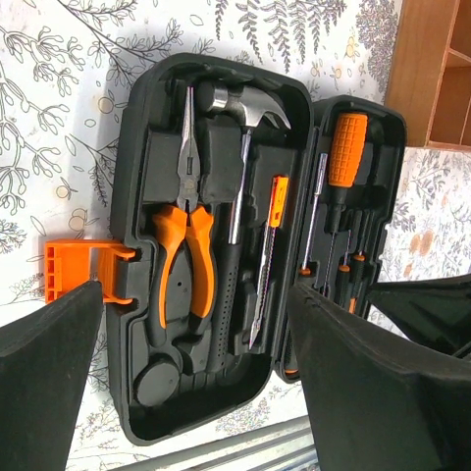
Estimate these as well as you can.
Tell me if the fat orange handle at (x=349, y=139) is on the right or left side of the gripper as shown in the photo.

Right.

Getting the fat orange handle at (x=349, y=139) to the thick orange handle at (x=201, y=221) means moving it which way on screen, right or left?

Left.

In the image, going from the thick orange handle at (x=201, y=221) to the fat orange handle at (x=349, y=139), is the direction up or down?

Up.

